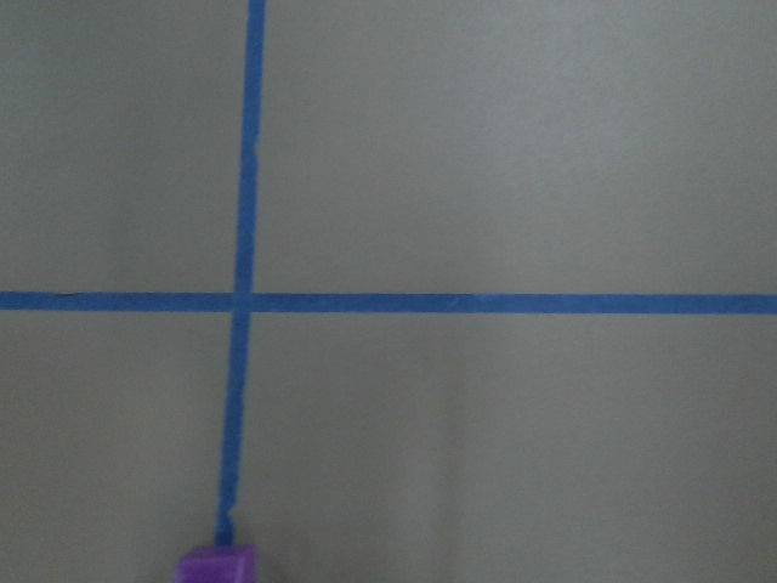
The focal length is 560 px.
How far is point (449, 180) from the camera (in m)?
0.297
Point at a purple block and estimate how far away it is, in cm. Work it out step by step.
Position in the image: (209, 564)
Edges: (179, 564), (254, 564)
Span in the image = 254 − 179 = 75 px
Actual span ≈ 3.4 cm
Depth = focal length × actual span / span in the image = 560 × 3.4 / 75 = 25.4 cm
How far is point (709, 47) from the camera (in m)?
0.302
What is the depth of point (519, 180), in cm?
29.5
